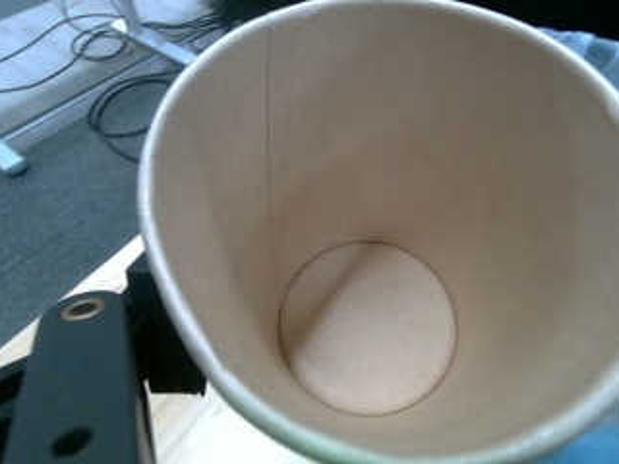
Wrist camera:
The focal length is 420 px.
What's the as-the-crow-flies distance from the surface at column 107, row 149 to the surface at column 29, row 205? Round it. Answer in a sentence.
The distance separating the surface at column 107, row 149 and the surface at column 29, row 205 is roughly 0.3 metres.

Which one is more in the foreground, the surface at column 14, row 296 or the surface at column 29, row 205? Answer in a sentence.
From the camera's viewpoint, the closer of the surface at column 14, row 296 and the surface at column 29, row 205 is the surface at column 14, row 296.

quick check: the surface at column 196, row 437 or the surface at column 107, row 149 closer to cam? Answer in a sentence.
Between the surface at column 107, row 149 and the surface at column 196, row 437, the nearer to the camera turns out to be the surface at column 196, row 437.

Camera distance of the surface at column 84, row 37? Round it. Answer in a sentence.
The camera is separated from the surface at column 84, row 37 by 2.0 metres.

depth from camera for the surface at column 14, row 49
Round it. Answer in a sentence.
The camera sees the surface at column 14, row 49 at a depth of 1.9 metres.

